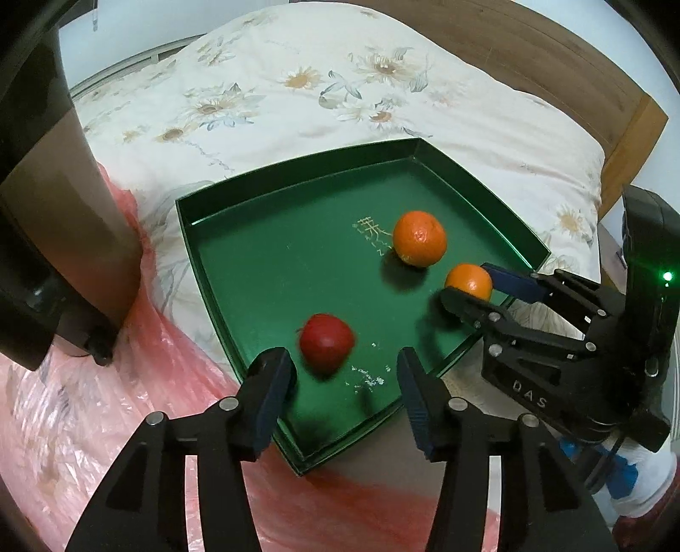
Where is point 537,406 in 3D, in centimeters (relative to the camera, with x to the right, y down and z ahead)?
(8.8, 5.4, 8.3)

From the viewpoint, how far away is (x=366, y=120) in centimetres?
33.7

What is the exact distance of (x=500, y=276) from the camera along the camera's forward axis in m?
0.17

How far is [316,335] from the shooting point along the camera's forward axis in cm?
14.1

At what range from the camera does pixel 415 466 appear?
0.416 feet

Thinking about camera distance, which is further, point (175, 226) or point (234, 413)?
point (175, 226)

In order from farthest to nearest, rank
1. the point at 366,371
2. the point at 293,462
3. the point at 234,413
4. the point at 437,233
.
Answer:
the point at 437,233
the point at 366,371
the point at 293,462
the point at 234,413

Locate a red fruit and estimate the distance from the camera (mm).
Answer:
(326,343), 139 mm

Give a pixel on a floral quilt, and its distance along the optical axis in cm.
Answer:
(298, 85), 39.0 cm

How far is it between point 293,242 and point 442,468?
0.657 feet

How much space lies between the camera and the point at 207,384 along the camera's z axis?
13.2 cm

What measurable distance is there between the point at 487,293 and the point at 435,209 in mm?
127

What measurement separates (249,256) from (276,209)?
0.188 ft

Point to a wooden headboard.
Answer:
(553, 51)

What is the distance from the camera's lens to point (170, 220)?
0.20 metres

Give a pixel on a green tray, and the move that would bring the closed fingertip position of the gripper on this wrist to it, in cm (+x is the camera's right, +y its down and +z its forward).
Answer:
(238, 263), offset (-7.9, -5.2, 6.0)

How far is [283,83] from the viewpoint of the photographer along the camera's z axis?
0.39 m

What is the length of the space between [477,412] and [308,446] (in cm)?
10.3

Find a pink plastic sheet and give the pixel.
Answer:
(85,425)

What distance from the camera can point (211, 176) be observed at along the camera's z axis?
0.763 feet

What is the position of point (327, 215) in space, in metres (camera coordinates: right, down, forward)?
(-0.013, -0.064, 0.230)

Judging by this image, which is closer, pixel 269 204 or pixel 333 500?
pixel 333 500
